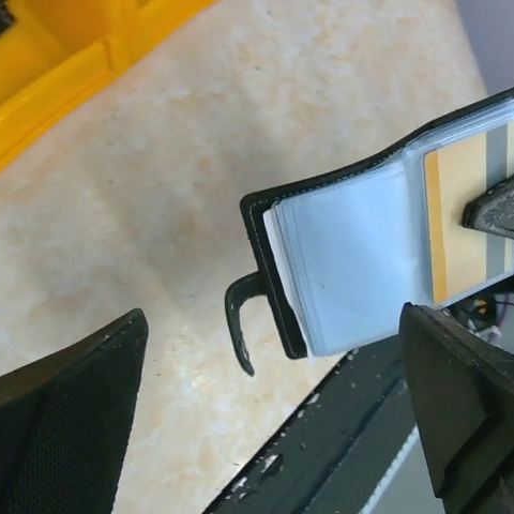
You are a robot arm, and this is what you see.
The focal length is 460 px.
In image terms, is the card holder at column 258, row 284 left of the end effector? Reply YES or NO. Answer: YES.
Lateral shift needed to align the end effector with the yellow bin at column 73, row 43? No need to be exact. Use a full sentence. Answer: Relative to the jaws, the side-to-side position of the yellow bin is 13 centimetres left.
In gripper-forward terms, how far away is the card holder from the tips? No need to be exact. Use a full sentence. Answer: Only counting the approach direction, the card holder is forward of the fingertip plane by 5 centimetres.
